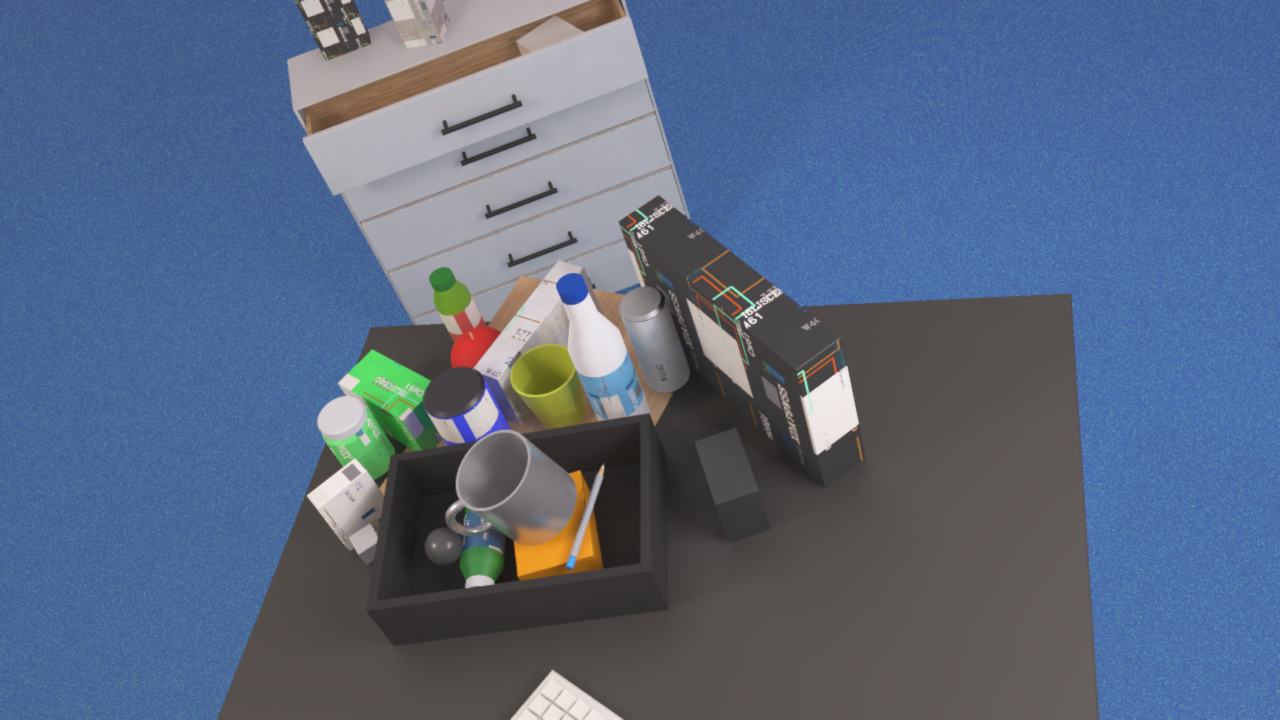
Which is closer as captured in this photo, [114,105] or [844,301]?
[844,301]

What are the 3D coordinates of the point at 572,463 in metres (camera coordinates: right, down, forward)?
(-0.076, 0.116, 1.437)

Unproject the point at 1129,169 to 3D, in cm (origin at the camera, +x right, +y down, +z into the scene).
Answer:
(103.4, -40.3, 270.7)

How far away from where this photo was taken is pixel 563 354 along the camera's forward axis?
1485 millimetres

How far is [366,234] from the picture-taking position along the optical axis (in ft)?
8.460

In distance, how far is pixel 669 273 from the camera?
137.2 cm

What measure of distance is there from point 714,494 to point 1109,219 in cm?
165.4

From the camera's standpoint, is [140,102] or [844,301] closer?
[844,301]

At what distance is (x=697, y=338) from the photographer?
4.682ft

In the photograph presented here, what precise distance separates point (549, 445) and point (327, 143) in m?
1.108

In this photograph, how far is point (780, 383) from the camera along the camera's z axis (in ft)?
4.189

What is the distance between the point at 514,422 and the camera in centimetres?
152.7

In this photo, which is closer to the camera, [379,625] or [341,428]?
[379,625]

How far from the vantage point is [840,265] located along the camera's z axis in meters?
2.734

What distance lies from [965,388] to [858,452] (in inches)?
5.78

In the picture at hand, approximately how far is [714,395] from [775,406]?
0.156 metres

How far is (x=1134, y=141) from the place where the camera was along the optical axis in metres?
2.757
